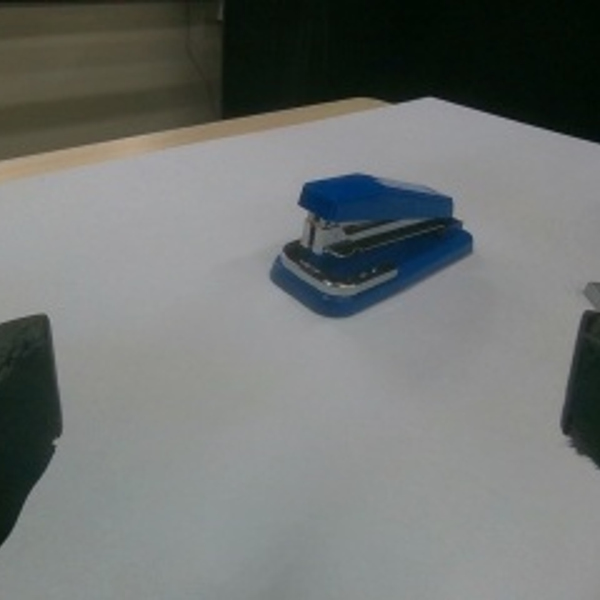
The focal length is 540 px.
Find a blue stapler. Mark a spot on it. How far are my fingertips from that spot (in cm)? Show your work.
Where the fingertips would meet: pixel (301, 336), depth: about 11.4 cm
Blue stapler: pixel (386, 236), depth: about 30.3 cm
Forward = object depth - fingertip depth = 30.3 - 11.4 = 18.9 cm
Right of the fingertips: about 6.3 cm
Down from the fingertips: about -4.3 cm
Total distance = sqrt(forward^2 + right^2 + down^2) = sqrt(18.9^2 + 6.3^2 + (-4.3)^2) = 20.4 cm
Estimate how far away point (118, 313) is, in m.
0.272
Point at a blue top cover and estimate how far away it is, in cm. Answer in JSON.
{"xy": [356, 196], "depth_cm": 27.1}
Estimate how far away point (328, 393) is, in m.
0.234
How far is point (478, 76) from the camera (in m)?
1.012
